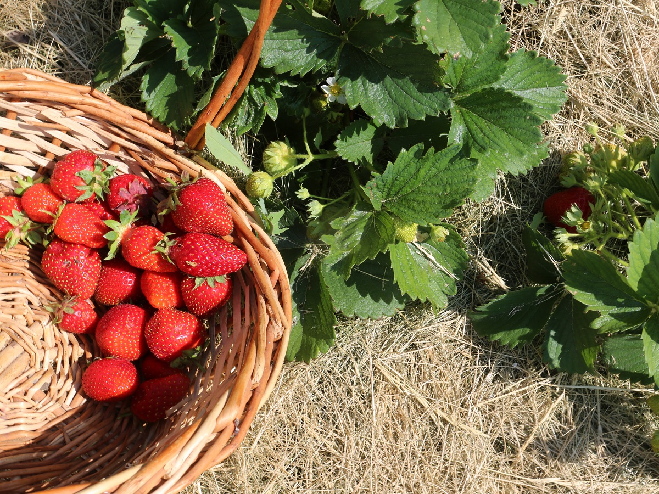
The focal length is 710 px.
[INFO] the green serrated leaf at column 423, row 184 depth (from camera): 0.386 m
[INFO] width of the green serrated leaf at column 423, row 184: 0.058 m
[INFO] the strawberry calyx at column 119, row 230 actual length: 0.034 m
